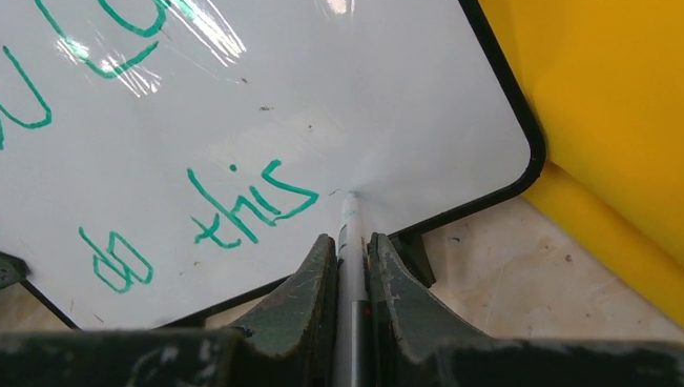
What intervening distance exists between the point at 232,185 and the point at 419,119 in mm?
93

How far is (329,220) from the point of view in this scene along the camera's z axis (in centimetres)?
21.1

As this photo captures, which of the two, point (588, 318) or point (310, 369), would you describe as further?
point (588, 318)

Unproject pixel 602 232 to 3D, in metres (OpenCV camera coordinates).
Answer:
(0.106, 0.016, 0.178)

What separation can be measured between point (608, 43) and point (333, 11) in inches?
4.16

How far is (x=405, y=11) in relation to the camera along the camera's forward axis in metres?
0.157

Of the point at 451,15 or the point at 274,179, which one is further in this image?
the point at 274,179

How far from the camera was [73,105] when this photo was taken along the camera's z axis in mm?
211

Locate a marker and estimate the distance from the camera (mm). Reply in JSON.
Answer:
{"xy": [349, 241], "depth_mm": 138}

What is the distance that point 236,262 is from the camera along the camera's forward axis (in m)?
0.238

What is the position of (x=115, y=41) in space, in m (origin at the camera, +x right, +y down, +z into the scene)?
(-0.093, -0.062, 0.189)

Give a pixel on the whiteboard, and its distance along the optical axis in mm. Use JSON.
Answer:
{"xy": [271, 82], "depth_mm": 182}

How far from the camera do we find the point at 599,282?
0.618ft

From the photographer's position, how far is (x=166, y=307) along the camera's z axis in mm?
270

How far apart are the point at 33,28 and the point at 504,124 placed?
7.81 inches

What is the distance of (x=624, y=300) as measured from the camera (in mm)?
181

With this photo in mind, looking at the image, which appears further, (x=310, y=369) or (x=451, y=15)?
(x=451, y=15)

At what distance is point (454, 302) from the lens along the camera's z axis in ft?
0.717

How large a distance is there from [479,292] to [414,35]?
12.3cm
